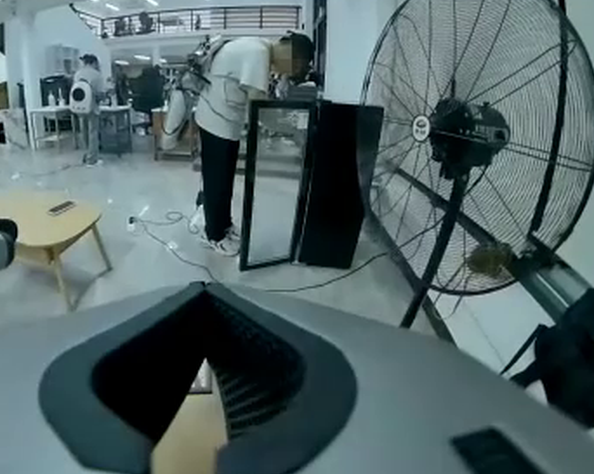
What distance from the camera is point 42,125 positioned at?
9.591ft

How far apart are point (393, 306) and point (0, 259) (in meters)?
1.79

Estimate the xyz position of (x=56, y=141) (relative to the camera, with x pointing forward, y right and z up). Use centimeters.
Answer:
(316.1, -424.0, 148.4)

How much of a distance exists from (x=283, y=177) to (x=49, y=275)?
1604 millimetres

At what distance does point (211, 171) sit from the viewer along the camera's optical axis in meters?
1.52

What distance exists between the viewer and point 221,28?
4.01 metres

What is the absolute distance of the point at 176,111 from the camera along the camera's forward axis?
4.224 ft

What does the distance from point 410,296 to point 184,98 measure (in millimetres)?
1867

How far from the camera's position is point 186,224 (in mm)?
2062

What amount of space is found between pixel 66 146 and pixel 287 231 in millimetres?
4571

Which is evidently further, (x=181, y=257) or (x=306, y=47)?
(x=181, y=257)

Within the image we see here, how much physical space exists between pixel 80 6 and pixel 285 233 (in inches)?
224.32

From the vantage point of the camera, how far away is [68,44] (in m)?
2.69

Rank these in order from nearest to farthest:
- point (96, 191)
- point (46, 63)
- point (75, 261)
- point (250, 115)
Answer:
point (250, 115) → point (75, 261) → point (96, 191) → point (46, 63)

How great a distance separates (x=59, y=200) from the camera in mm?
1154

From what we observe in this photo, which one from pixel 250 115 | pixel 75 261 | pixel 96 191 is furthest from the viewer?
pixel 96 191

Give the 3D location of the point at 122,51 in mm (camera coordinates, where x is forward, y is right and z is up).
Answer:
(3262, -3098, 3365)

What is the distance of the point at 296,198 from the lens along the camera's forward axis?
165.4cm

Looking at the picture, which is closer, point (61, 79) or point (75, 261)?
point (75, 261)

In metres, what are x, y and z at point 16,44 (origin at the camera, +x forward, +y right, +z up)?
(2.011, -4.890, 3.208)

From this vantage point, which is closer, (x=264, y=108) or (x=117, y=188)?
(x=264, y=108)

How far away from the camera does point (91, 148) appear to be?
276.2cm

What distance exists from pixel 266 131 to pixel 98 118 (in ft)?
9.98
